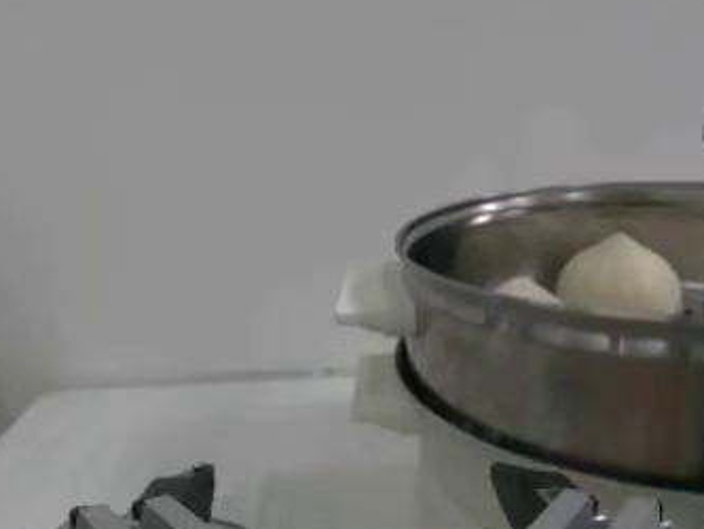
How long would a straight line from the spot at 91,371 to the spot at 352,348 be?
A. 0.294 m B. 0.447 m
A
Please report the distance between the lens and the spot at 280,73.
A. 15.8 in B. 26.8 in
B
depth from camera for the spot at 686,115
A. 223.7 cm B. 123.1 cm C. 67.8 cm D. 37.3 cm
C
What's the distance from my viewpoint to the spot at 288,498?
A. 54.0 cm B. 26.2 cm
A
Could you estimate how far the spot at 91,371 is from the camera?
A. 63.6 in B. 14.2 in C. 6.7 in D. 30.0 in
D
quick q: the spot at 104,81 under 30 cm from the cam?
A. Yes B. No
B
